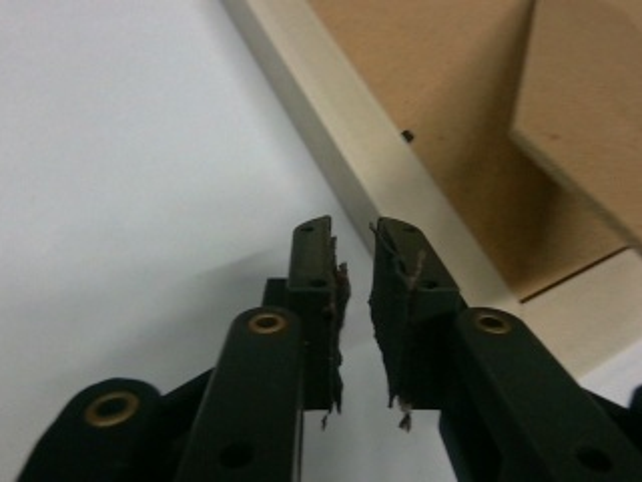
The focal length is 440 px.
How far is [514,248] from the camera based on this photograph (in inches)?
5.53

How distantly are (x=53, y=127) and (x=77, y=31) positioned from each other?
50mm

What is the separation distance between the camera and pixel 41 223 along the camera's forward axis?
0.132 m

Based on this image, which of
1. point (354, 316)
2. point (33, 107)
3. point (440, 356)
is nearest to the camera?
point (440, 356)

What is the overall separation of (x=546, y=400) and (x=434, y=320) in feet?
0.074

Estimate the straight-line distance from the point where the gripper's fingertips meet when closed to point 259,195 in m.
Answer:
0.050

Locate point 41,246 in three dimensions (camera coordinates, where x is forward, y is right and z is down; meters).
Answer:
(0.129, -0.084, 0.002)

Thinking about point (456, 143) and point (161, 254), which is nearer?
point (161, 254)

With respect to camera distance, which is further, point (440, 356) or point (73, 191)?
point (73, 191)

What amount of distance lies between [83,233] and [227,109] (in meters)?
0.068

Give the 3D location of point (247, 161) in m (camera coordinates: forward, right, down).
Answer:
(0.154, -0.026, -0.028)

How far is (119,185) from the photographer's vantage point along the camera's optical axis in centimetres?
14.3

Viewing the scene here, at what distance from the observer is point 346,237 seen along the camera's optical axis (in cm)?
14.0

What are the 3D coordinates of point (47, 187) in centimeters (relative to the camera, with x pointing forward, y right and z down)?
(13.8, -8.9, -1.7)

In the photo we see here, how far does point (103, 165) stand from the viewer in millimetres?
145

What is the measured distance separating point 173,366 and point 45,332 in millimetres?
36

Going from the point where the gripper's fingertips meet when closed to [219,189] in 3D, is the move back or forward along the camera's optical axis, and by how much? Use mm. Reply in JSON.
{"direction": "forward", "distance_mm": 33}

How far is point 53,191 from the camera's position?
13.8 centimetres

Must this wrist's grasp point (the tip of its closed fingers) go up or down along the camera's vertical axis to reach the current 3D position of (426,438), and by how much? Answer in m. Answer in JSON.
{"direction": "down", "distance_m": 0.047}

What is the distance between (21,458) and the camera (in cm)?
10.2

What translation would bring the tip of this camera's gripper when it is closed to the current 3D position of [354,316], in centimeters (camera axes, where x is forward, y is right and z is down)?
(0.9, 0.2, 1.3)

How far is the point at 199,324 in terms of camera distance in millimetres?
124

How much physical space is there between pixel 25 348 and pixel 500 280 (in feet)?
0.438

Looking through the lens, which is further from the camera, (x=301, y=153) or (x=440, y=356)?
(x=301, y=153)

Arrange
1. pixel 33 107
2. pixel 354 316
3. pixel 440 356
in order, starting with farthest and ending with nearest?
1. pixel 33 107
2. pixel 354 316
3. pixel 440 356

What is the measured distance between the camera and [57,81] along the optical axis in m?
0.158
